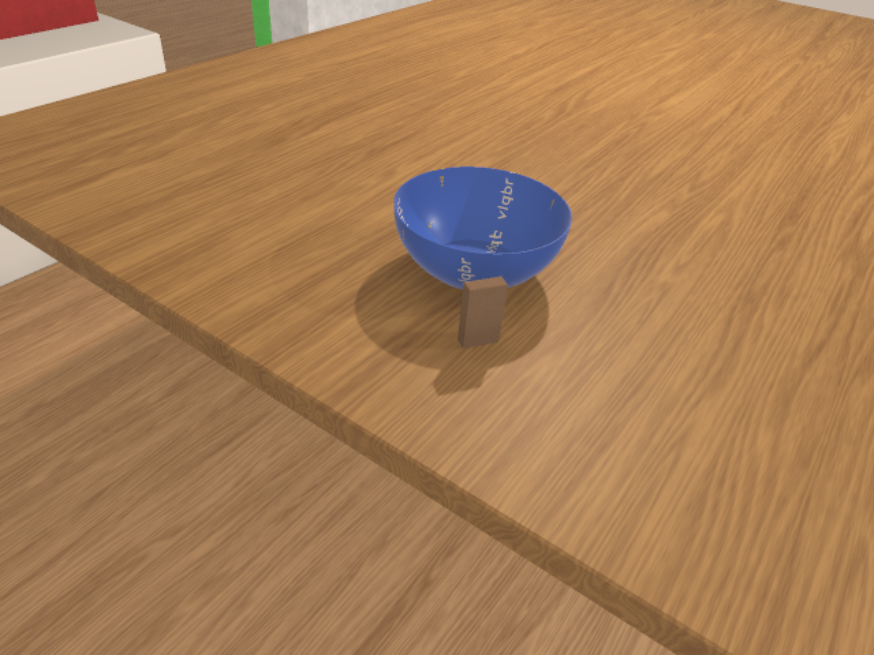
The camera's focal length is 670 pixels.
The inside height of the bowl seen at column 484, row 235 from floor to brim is 0.064 m.
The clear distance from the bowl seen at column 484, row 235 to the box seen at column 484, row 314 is 0.016 m.
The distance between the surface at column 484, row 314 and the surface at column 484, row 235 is 0.165 m.
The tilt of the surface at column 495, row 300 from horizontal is 90°.
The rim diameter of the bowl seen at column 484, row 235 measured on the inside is 0.161 m.
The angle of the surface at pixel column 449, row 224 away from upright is 44°.
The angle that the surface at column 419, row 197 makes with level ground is 73°.
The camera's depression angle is 39°.
